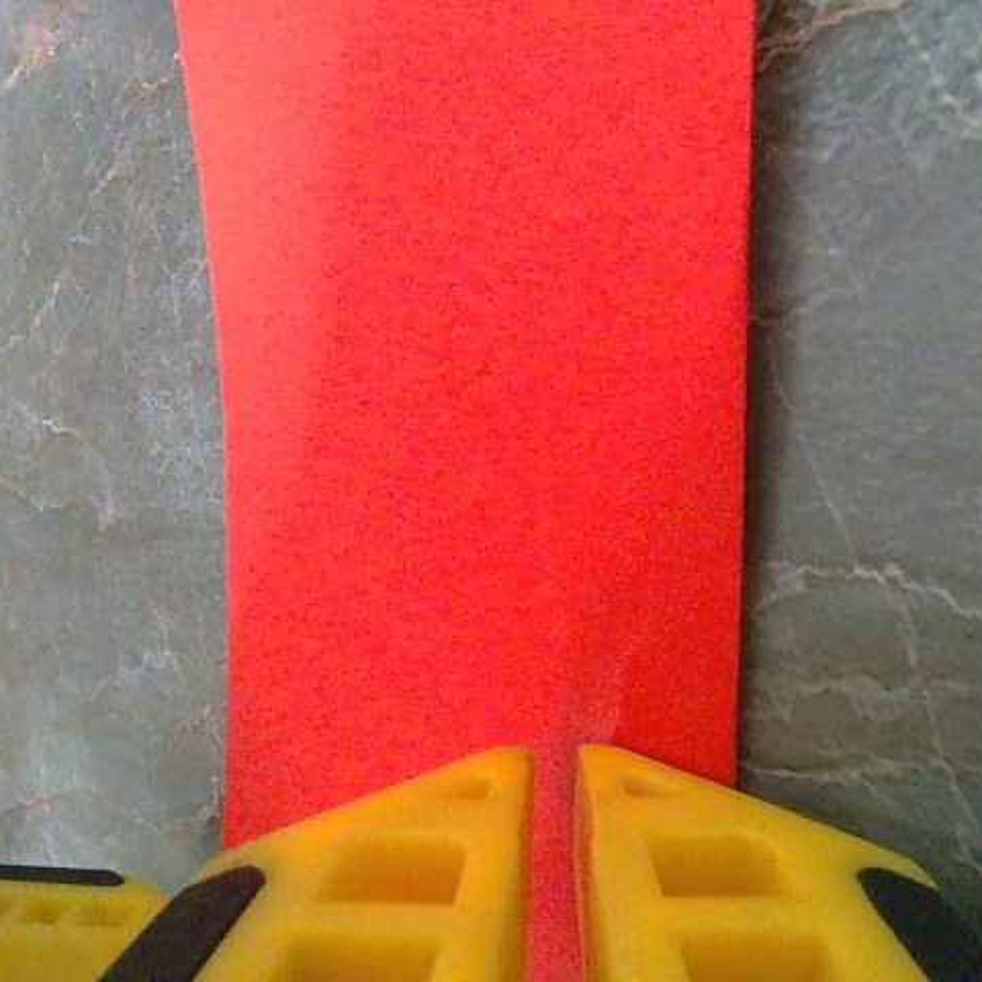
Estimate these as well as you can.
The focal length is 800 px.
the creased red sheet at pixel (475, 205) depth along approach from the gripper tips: 1.1 in
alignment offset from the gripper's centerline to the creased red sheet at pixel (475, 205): left: 0.4 in; up: 2.4 in
